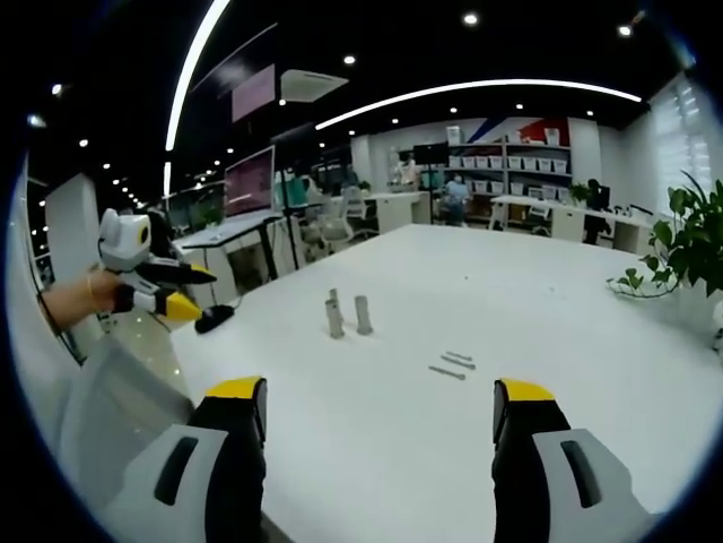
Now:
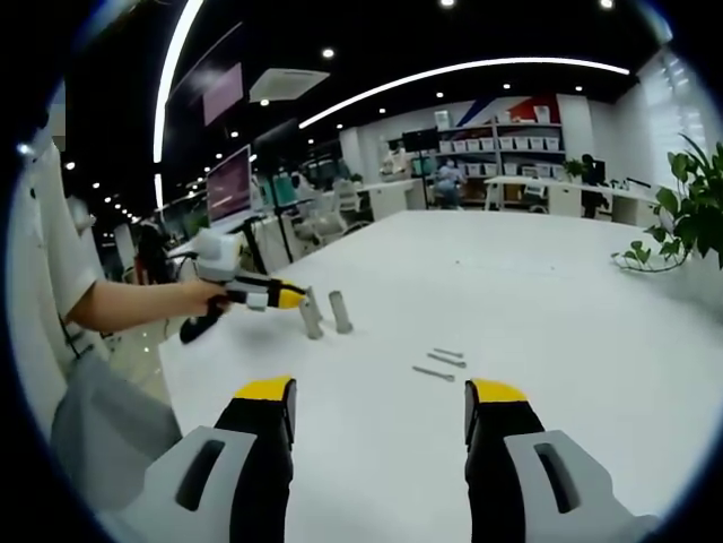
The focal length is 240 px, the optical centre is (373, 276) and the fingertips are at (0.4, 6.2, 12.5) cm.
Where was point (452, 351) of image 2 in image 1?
[462, 355]
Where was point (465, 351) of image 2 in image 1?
[473, 355]
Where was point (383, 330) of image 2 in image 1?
[401, 334]
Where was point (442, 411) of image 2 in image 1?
[456, 409]
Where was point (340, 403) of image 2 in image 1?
[364, 395]
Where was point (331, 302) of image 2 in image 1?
[356, 305]
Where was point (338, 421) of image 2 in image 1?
[363, 411]
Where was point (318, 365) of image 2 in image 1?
[339, 362]
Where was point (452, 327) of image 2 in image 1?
[462, 335]
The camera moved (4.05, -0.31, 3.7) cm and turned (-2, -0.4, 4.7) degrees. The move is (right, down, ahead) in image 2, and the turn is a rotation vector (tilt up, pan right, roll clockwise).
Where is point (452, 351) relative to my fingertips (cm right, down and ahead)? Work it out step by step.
Match in image 1: (462, 355)
Lens distortion: too large to triangulate
Depth by eye ≈ 28.1 cm
Right of the camera ≈ 9.9 cm
Down from the camera ≈ 9.5 cm
From the fingertips = (right, down, depth) − fingertips = (9.9, 9.5, 28.1) − (0.4, 6.2, 12.5) = (9.5, 3.3, 15.6) cm
Would the fingertips close on that exact spot? no
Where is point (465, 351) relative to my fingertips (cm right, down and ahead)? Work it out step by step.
Match in image 1: (473, 355)
Lens distortion: too large to triangulate
Depth by eye ≈ 27.5 cm
Right of the camera ≈ 11.6 cm
Down from the camera ≈ 9.4 cm
From the fingertips = (right, down, depth) − fingertips = (11.6, 9.4, 27.5) − (0.4, 6.2, 12.5) = (11.2, 3.2, 15.0) cm
Would the fingertips close on that exact spot? no
